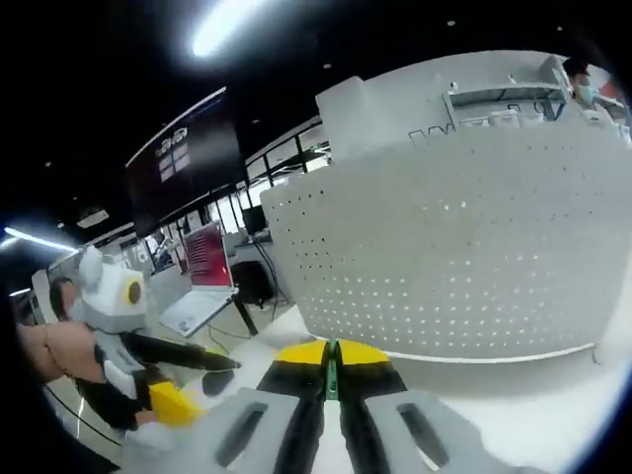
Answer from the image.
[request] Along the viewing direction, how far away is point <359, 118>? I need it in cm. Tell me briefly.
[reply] Point <359, 118> lies at roughly 236.9 cm from the camera.
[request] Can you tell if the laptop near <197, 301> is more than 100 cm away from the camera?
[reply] Nope
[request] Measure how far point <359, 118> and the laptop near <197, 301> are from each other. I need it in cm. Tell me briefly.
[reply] As the crow flies, point <359, 118> to the laptop near <197, 301> is 267.2 cm.
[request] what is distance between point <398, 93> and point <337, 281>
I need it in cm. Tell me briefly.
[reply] Point <398, 93> and point <337, 281> sit about 281.9 cm from each other.
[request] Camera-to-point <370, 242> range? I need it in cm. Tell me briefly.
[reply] The camera sees point <370, 242> at a depth of 31.2 cm.
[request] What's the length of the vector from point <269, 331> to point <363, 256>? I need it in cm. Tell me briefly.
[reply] From point <269, 331> to point <363, 256> it is 42.6 cm.
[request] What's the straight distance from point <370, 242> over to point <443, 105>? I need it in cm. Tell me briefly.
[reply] The 3D distance between point <370, 242> and point <443, 105> comes to 266.9 cm.
